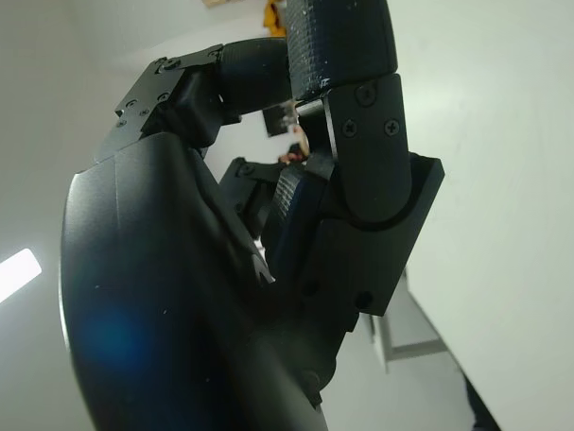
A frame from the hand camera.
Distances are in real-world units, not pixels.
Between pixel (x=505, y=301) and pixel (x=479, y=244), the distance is 3.1 inches.
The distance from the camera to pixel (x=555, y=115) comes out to 8.9 inches.
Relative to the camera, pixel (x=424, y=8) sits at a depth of 14.6 inches.
